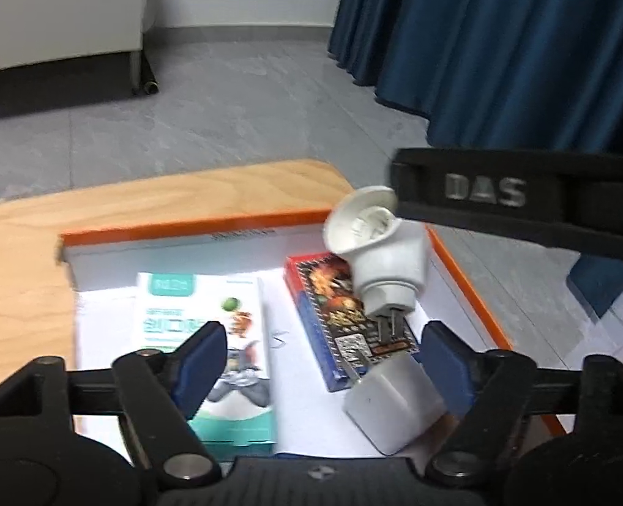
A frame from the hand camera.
the spot at pixel (507, 301) camera depth: 88.4 cm.
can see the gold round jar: No.
farther of the spot at pixel (62, 83) and the spot at pixel (229, 54): The spot at pixel (229, 54).
greater camera distance (the white adapter at (379, 255), the spot at pixel (179, 85)): The spot at pixel (179, 85).
